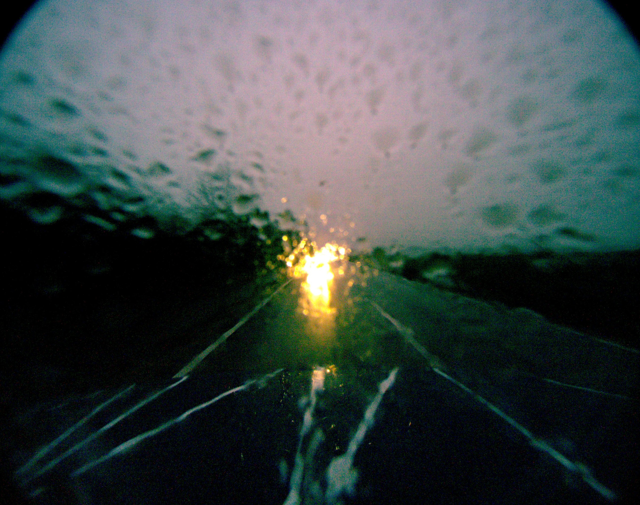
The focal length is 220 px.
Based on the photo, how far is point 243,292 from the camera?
36.5 feet

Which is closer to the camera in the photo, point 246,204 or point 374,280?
point 374,280

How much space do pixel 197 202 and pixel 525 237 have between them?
2755cm

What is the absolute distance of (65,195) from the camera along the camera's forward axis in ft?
25.6

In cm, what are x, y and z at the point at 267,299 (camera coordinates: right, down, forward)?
(-198, 165, 824)

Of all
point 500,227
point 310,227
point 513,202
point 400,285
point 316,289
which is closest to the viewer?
point 513,202

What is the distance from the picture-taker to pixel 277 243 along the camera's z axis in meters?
31.9

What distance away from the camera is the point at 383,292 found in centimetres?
905

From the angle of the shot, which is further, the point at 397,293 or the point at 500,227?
the point at 397,293

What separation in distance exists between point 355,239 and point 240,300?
801 cm

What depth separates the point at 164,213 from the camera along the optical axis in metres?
12.1

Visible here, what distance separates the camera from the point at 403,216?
2.49 meters

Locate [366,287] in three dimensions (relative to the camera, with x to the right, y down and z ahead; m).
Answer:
(2.06, 1.50, 10.21)

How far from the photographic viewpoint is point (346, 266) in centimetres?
2563

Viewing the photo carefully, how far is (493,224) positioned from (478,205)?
0.26 metres

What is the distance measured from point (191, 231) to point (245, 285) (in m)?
5.45

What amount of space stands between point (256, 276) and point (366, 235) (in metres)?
18.0

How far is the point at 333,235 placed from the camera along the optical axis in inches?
106

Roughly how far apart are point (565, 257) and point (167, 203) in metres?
77.7

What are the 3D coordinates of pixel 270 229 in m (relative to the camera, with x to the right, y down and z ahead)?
(-7.32, -3.73, 32.75)

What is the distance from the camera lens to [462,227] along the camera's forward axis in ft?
7.83

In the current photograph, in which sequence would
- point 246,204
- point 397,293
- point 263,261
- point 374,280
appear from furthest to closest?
1. point 263,261
2. point 246,204
3. point 374,280
4. point 397,293
